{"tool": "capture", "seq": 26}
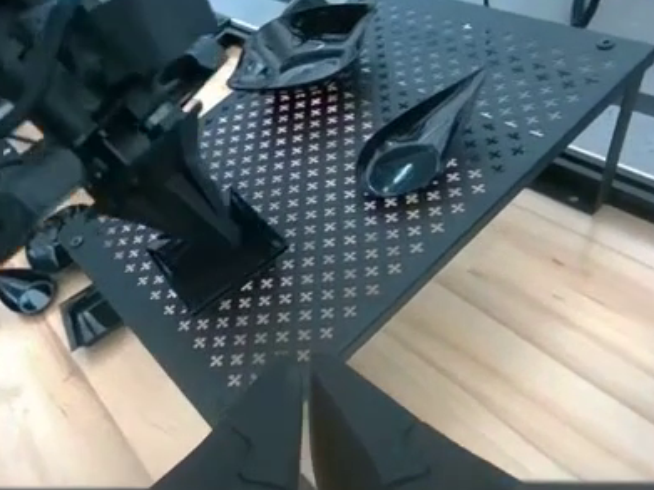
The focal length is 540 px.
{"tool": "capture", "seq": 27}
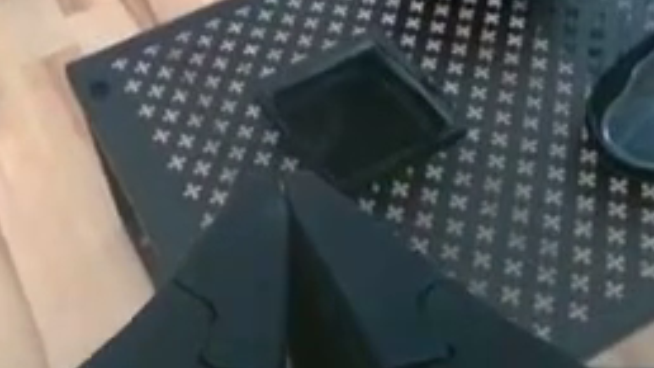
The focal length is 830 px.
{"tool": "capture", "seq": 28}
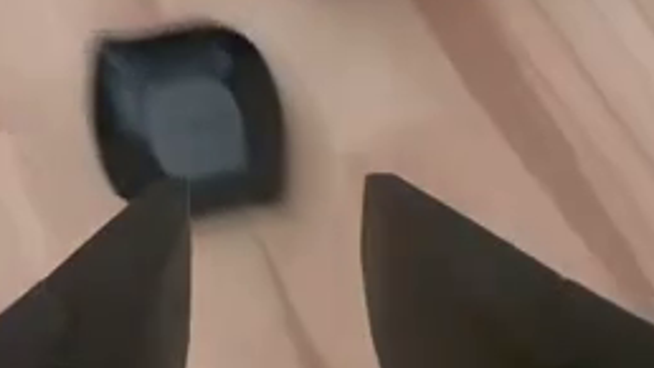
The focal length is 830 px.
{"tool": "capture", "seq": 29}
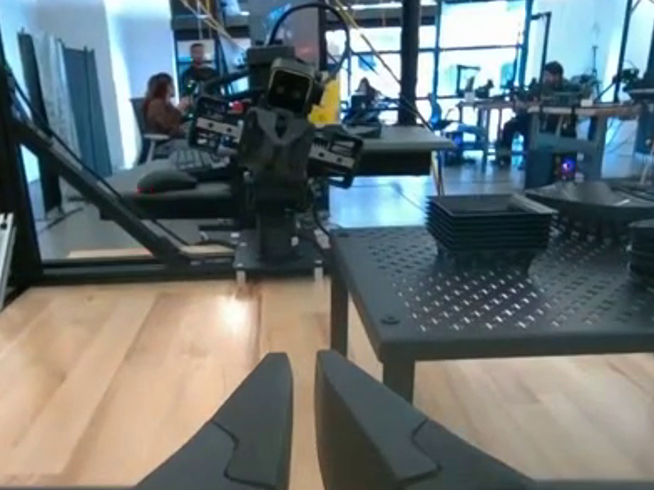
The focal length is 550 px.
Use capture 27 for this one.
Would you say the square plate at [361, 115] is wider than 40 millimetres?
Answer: yes
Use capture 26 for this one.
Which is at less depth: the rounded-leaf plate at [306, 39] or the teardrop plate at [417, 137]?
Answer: the teardrop plate
